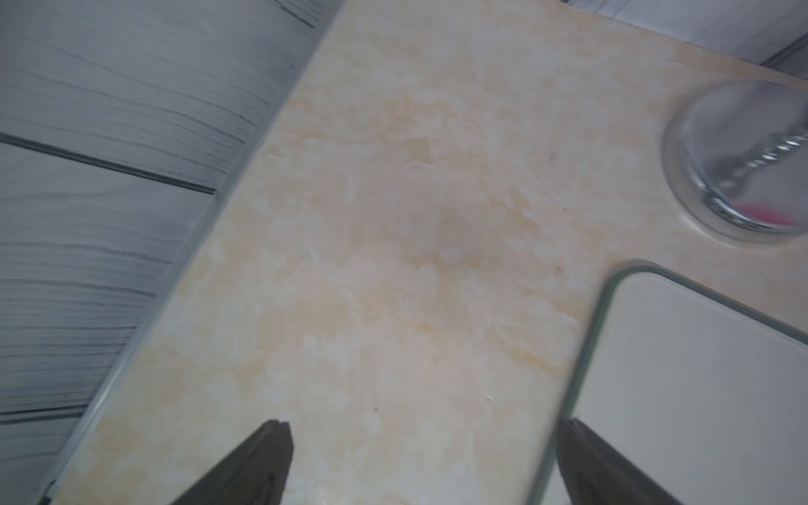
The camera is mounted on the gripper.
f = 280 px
Q: In a straight line, how far is the cutting board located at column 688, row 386 from the fingertips?
A. 10.4 inches
B. 19.1 inches
A: A. 10.4 inches
